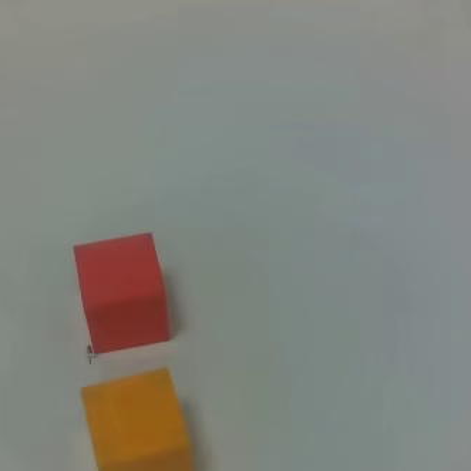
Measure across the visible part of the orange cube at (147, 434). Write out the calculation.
True span ≈ 4.0 cm
Edges: (94, 447), (185, 425)
Span in the image = √((185 - 94)² + (447 - 425)²) = 94 px
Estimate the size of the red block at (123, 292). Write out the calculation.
True span ≈ 5.6 cm
Edges: (114, 240), (133, 346)
Span in the image = √((133 - 114)² + (346 - 240)²) = 108 px
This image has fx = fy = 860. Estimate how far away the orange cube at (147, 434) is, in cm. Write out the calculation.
Depth = focal length × true span / span in the image = 860 × 4.0 / 94 = 36.6 cm
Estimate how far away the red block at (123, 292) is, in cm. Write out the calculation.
Depth = focal length × true span / span in the image = 860 × 5.6 / 108 = 44.6 cm
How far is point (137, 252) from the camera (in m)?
0.432
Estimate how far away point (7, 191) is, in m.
0.535
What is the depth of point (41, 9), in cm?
66.2
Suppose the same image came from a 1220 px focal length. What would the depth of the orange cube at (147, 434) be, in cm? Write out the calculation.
Depth = focal length × true span / span in the image = 1220 × 4.0 / 94 = 51.9 cm
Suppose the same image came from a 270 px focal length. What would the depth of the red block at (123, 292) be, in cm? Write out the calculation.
Depth = focal length × true span / span in the image = 270 × 5.6 / 108 = 14.0 cm
